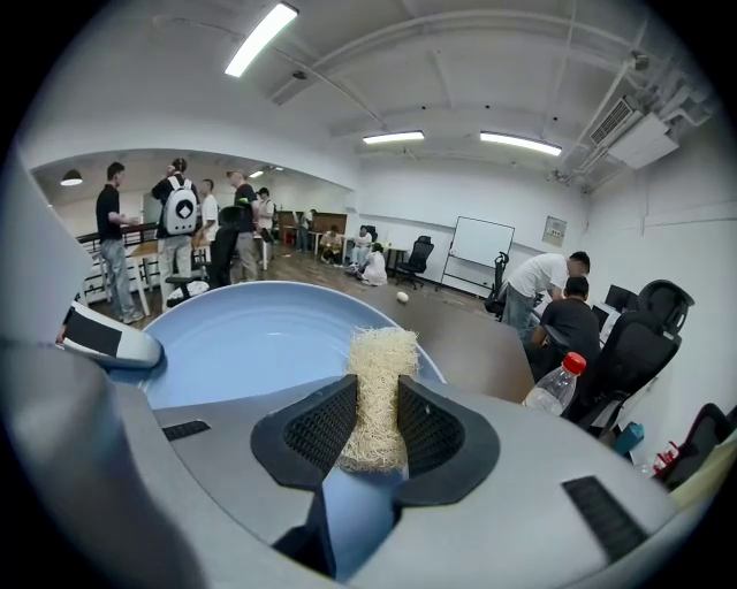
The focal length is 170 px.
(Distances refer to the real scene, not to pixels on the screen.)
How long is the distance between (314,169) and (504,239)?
4.288m

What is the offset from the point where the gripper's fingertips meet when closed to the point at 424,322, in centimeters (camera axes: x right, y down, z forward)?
(19.1, 7.3, 57.6)

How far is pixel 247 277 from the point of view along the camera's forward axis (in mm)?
2039

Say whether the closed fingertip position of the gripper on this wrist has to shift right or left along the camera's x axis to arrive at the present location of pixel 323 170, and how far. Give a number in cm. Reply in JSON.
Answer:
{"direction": "left", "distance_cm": 129.0}

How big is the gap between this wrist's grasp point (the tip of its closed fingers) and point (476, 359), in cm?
51.9

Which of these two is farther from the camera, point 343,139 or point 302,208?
point 302,208

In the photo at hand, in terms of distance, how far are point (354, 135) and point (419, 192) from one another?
6.658 ft

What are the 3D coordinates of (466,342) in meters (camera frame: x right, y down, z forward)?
(0.319, 0.184, 0.577)

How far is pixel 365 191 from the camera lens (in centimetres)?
449.7

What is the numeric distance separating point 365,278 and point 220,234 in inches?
102.88

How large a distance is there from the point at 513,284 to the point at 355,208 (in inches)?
177.16

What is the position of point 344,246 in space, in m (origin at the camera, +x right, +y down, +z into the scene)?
(-0.942, -1.250, 4.697)

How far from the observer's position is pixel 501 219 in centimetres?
297.3

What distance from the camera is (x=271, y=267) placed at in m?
3.384

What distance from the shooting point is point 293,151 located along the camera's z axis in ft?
8.852

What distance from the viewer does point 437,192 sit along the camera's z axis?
3.559 metres

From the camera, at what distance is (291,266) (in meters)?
3.676

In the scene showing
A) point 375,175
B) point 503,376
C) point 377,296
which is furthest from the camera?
point 375,175

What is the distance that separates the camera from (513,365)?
46.5cm

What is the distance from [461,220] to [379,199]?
2230mm

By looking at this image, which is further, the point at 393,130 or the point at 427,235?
the point at 427,235

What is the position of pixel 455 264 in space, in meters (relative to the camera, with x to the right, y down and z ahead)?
(1.689, -0.607, 3.621)

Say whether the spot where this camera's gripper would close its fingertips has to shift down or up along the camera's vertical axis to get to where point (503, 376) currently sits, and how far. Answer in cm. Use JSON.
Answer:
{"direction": "down", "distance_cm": 19.8}

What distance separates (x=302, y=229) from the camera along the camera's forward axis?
521.1 cm

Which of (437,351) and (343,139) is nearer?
(437,351)

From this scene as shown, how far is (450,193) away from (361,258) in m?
2.599

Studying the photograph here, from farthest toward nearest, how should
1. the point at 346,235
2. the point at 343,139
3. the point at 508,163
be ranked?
the point at 346,235 → the point at 343,139 → the point at 508,163
